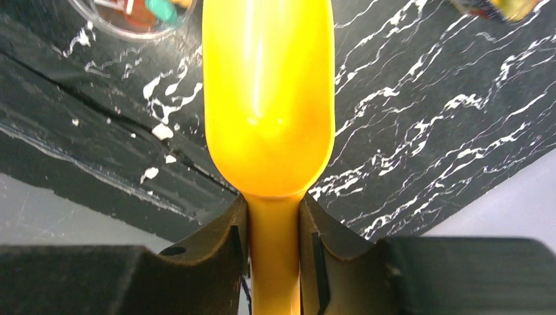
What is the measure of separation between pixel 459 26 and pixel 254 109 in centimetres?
29.1

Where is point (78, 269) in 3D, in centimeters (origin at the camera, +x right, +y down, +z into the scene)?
(-2.2, 1.2, 3.2)

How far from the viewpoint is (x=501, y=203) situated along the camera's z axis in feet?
1.71

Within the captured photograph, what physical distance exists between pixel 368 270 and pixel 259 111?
0.381 feet

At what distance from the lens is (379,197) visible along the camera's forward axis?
453 mm

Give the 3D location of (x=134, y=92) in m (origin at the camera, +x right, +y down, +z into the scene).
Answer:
(-0.139, -0.065, 0.273)

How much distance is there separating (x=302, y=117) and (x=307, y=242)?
72 millimetres

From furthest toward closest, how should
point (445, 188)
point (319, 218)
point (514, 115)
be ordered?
point (445, 188), point (514, 115), point (319, 218)

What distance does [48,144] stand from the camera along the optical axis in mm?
283

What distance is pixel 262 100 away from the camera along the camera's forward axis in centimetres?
14.7

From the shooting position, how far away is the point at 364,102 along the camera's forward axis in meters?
0.34

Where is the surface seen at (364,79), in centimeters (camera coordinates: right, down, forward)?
(9.7, -9.1, 32.0)

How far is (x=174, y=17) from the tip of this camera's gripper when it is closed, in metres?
0.15

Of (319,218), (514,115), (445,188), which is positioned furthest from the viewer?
(445,188)

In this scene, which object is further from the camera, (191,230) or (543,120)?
(543,120)

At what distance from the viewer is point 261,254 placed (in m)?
0.13

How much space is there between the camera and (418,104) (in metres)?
0.36

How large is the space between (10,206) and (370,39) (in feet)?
1.42

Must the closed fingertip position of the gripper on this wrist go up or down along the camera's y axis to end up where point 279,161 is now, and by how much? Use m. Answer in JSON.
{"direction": "up", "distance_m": 0.018}

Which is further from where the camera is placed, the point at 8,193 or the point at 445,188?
the point at 445,188

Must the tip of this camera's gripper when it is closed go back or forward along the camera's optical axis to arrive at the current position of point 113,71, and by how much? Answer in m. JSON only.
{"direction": "forward", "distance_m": 0.108}

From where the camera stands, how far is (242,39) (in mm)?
136

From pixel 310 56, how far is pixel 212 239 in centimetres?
9.9

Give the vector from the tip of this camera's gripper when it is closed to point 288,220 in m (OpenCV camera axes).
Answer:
(0.006, 0.007, -0.024)

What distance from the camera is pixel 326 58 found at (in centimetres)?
13.4

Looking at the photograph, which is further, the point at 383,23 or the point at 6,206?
the point at 6,206

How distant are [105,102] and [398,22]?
30.6 cm
